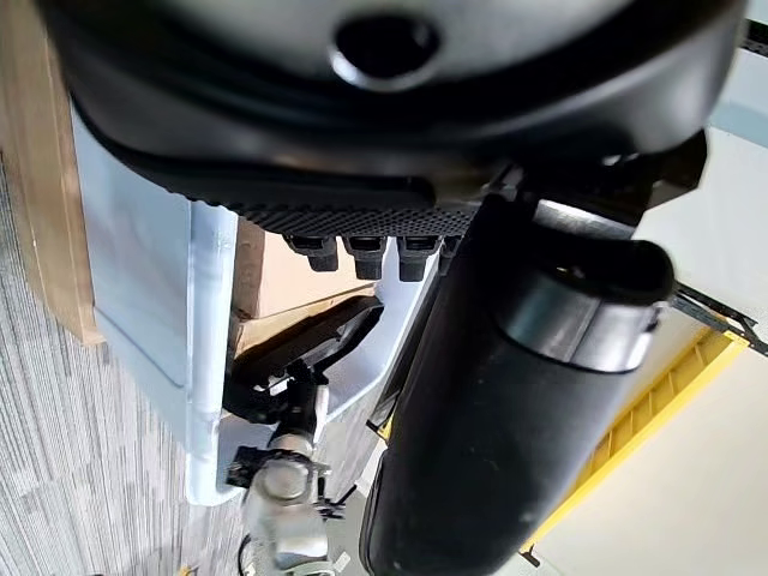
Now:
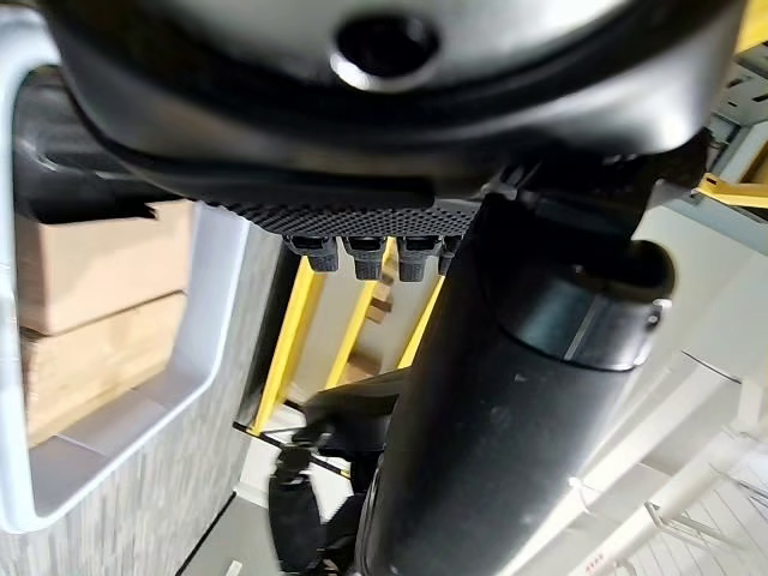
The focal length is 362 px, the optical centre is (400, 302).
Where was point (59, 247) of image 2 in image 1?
hidden
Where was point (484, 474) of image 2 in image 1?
on the gripper
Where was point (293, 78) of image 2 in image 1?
on the gripper
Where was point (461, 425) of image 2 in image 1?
on the gripper
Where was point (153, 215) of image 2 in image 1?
hidden
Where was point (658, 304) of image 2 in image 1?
on the gripper
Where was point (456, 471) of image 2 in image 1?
on the gripper
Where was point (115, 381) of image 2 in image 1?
hidden
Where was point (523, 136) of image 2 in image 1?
on the gripper
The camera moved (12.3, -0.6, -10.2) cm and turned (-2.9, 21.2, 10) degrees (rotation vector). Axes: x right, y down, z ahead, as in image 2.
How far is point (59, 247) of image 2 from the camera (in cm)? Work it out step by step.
Same point in image 1: hidden, so can't triangulate
Depth ≈ 41.5 cm
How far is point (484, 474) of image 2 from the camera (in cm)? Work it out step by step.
Same point in image 1: it moves with the camera, so can't triangulate
Depth ≈ 7.0 cm
